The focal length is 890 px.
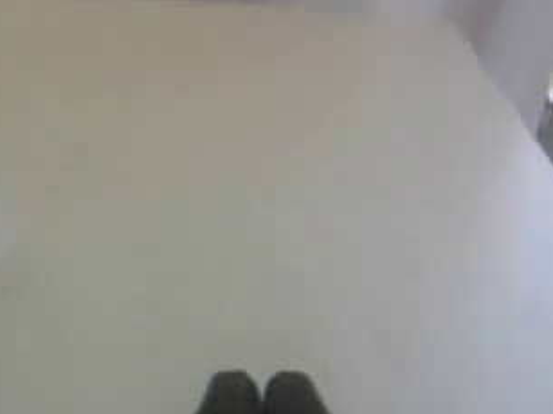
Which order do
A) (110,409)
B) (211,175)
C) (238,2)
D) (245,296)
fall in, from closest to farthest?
(110,409) → (245,296) → (211,175) → (238,2)

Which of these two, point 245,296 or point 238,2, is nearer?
point 245,296

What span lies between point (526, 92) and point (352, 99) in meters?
0.322

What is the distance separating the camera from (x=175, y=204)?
1.567 ft

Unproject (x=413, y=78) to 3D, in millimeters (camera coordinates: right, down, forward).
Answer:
(103, -97, 673)

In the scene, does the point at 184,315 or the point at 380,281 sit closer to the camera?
the point at 184,315

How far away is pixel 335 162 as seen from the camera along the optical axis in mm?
543

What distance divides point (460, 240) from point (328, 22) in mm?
318

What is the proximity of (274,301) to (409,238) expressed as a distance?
0.101 meters

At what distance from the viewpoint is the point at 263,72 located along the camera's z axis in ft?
2.105

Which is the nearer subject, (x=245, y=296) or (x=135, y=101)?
(x=245, y=296)

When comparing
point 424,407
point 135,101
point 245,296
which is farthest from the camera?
point 135,101

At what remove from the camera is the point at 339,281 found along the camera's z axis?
0.443 meters

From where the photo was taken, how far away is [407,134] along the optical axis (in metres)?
0.592

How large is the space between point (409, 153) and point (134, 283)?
0.741 feet

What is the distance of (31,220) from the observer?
17.50 inches

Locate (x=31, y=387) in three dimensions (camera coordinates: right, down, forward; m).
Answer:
(-0.098, 0.072, 0.351)

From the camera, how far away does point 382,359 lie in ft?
1.309

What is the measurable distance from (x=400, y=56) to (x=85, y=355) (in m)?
0.422

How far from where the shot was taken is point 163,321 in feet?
1.300

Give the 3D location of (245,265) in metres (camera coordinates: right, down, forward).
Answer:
(-0.015, 0.029, 0.441)

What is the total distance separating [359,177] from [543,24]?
40.1cm

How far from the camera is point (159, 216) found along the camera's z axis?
0.466 meters
